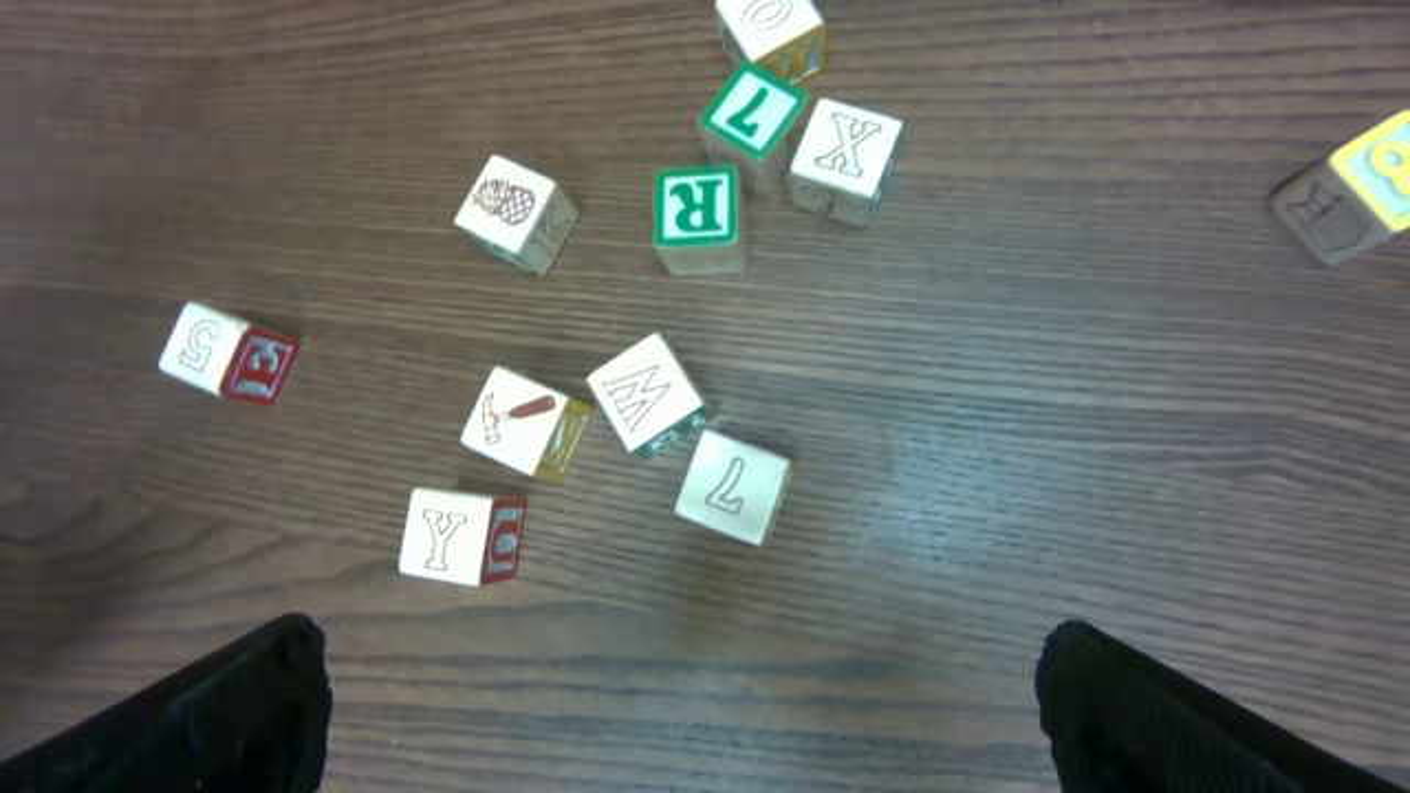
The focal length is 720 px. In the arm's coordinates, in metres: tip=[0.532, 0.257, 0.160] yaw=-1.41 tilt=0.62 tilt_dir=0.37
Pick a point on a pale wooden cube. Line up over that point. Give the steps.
Pale wooden cube: at (849, 146)
Spot straight below the gripper: (767, 573)
Error right in the picture ~ 0.031 m
Error up in the picture ~ 0.143 m
Picture right, in the arm's axes = (cos(yaw), sin(yaw)) = (cos(-1.41), sin(-1.41)) = (0.160, -0.987)
Picture up, in the arm's axes = (-sin(yaw), cos(yaw)) = (0.987, 0.160)
Move = error right * picture right + error up * picture up = 0.031 * (0.160, -0.987) + 0.143 * (0.987, 0.160) = (0.146, -0.008) m
New position = tip + move = (0.532, 0.257) + (0.146, -0.008) = (0.678, 0.249) m
Length of the move = sqrt(0.146**2 + (-0.008)**2) = 0.146 m
Lined up already (within 0.02 m)? 0.146 >= 0.02, so no
